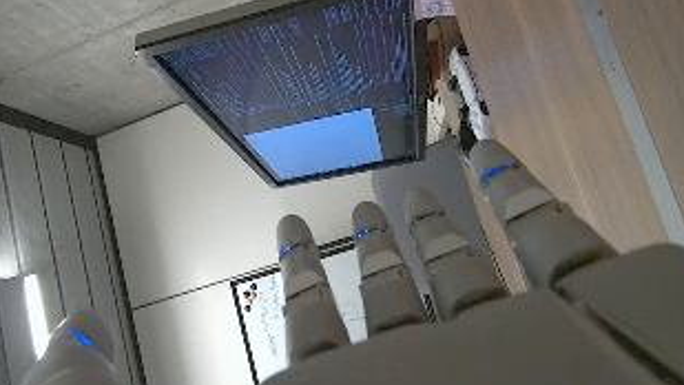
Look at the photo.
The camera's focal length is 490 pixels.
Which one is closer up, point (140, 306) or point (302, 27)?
point (302, 27)

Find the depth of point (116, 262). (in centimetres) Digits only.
239

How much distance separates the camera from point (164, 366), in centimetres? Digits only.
236

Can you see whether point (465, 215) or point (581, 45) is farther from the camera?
point (465, 215)

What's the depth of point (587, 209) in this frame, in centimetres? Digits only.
35

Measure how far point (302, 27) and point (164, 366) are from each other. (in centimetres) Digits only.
216

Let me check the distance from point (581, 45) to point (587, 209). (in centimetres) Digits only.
11

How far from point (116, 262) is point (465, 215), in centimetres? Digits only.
176

